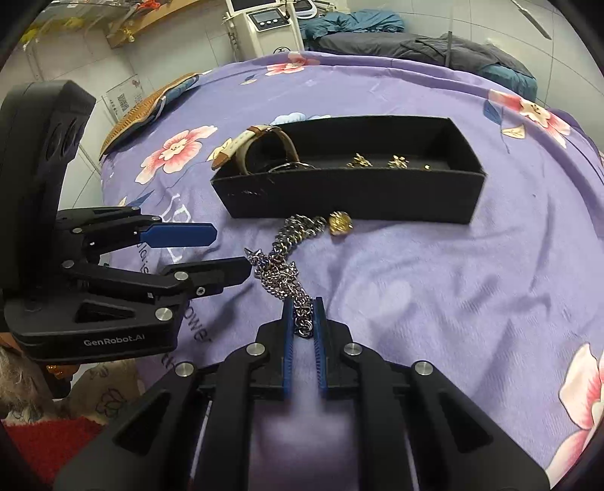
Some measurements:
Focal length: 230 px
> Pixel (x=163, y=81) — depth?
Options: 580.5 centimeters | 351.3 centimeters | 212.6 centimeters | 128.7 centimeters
128.7 centimeters
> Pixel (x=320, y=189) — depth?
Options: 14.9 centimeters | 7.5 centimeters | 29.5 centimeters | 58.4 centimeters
14.9 centimeters
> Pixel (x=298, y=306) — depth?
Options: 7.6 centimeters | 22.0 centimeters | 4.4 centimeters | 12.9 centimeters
12.9 centimeters
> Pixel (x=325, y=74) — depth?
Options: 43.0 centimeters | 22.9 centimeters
43.0 centimeters
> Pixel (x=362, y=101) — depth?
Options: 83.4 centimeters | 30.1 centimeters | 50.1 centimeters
30.1 centimeters
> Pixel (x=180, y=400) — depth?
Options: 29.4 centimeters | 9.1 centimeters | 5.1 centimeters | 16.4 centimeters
5.1 centimeters
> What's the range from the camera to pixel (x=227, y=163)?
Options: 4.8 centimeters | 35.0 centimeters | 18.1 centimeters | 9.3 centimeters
18.1 centimeters
